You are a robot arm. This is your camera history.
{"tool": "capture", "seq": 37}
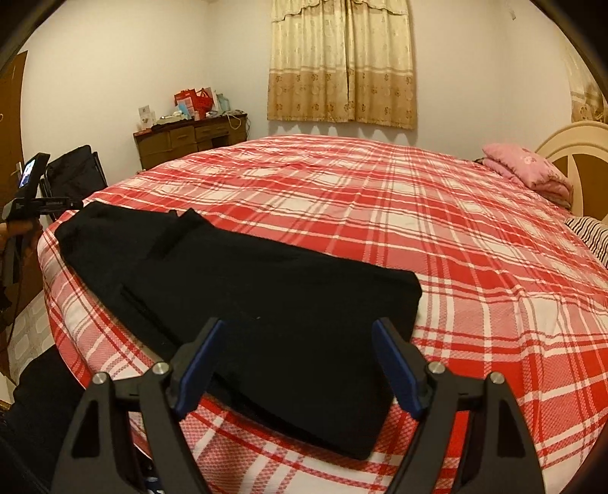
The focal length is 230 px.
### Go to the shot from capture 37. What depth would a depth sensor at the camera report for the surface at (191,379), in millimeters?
~70 mm.

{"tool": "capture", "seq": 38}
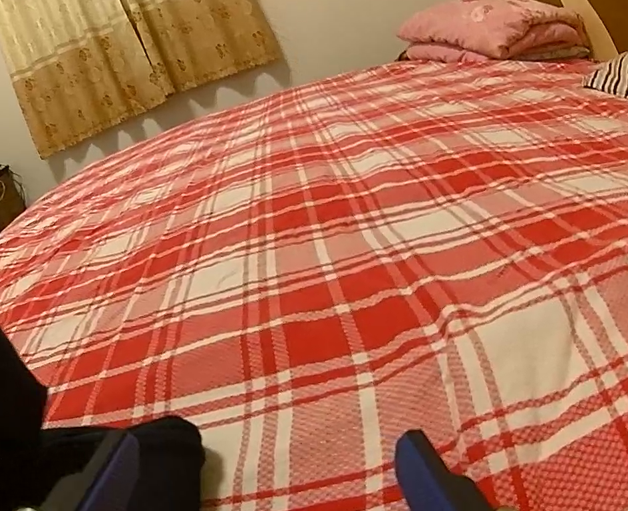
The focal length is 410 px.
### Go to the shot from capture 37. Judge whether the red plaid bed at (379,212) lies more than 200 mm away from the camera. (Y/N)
Y.

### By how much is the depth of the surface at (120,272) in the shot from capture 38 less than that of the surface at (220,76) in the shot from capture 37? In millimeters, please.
1757 mm.

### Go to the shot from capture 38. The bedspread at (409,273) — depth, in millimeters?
~248 mm.

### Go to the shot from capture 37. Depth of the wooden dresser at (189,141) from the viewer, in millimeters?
~1758 mm.

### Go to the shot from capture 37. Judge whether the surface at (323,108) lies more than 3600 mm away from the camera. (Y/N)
N.

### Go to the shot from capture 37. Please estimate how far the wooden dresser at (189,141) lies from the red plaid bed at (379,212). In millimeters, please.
~2062 mm.

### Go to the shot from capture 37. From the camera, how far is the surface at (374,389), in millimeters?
~114 mm.

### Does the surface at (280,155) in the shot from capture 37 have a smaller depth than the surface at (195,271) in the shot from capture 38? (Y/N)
N.

